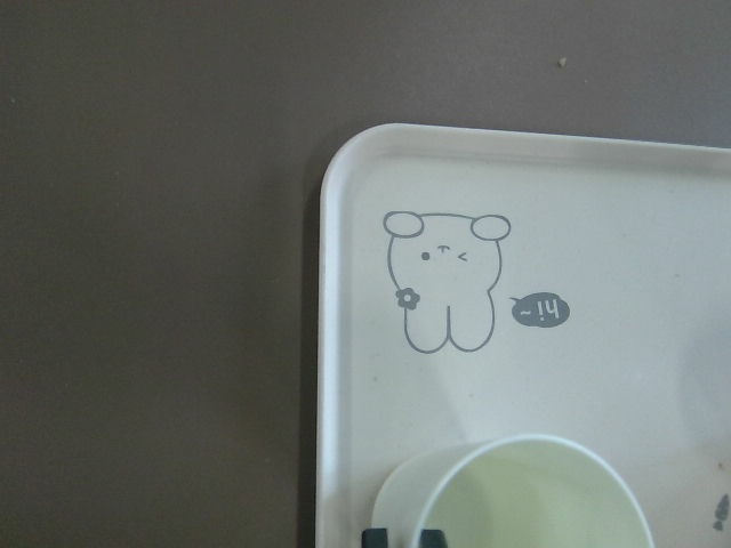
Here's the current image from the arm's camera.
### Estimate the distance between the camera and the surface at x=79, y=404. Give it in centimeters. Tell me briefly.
20.7 cm, roughly.

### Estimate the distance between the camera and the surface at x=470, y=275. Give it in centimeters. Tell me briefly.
24.1 cm, roughly.

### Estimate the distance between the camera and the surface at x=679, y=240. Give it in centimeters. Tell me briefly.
26.3 cm, roughly.

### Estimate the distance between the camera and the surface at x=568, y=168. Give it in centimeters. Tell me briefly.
25.5 cm, roughly.

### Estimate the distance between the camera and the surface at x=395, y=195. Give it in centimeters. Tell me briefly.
23.8 cm, roughly.

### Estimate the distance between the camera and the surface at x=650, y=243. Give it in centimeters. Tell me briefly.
26.0 cm, roughly.

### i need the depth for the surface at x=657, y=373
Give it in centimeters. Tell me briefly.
Looks like 25.3 cm.

